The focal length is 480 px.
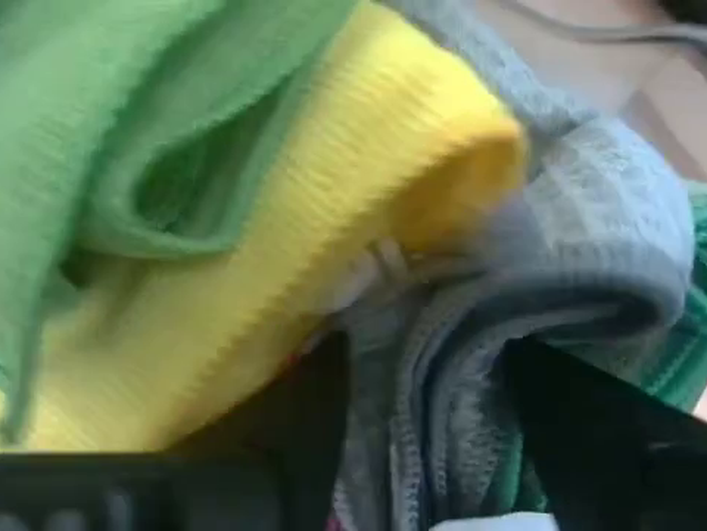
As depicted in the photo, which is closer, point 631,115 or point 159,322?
point 159,322

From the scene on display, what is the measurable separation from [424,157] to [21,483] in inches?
2.44

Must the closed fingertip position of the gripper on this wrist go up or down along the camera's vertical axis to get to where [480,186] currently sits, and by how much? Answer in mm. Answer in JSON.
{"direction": "up", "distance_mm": 33}

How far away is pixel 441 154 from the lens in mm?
75

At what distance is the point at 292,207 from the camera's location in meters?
0.080

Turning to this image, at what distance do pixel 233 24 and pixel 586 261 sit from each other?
76 mm

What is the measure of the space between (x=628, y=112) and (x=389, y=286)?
17.3 cm

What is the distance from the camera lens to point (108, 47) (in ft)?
0.258

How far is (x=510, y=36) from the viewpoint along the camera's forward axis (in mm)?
211

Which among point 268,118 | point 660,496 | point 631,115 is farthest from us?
point 631,115

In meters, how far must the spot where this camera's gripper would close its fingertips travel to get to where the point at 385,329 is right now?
0.014

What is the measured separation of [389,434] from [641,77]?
19.6 cm

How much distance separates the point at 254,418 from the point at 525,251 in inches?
2.28

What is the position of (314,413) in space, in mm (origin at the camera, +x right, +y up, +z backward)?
(-6, -24, -77)

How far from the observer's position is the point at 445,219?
0.089 m

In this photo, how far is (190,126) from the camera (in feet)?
0.263

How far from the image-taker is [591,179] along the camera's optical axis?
91 mm

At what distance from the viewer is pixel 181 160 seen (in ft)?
0.276

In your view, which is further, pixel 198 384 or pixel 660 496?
pixel 198 384

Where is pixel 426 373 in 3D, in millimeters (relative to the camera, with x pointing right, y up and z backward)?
(15, -23, -100)

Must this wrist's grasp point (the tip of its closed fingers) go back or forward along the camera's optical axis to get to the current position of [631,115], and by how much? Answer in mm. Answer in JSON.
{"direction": "forward", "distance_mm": 95}

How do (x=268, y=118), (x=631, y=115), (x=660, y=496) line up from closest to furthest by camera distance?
1. (x=660, y=496)
2. (x=268, y=118)
3. (x=631, y=115)

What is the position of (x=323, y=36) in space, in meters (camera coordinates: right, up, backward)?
(-0.005, 0.038, -0.081)

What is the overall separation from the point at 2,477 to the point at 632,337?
0.343 feet

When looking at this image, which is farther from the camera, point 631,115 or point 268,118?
point 631,115

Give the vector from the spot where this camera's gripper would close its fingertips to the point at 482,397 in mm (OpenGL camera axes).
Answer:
(11, -10, 6)

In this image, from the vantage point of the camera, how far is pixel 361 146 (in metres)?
0.077
